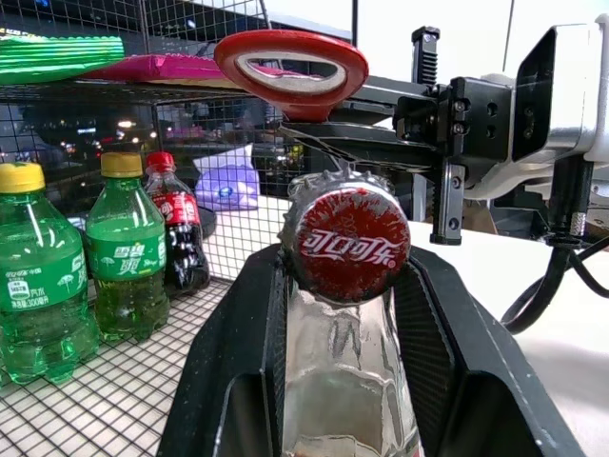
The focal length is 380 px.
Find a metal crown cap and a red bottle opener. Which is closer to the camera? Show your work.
Metal crown cap: pixel (345, 235), depth ≈ 7.9 cm
Red bottle opener: pixel (305, 97), depth ≈ 12.2 cm
Depths: 7.9 < 12.2
Closer to the camera: metal crown cap
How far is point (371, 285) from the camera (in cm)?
8.2
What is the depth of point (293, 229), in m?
0.082
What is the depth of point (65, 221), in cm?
27.3
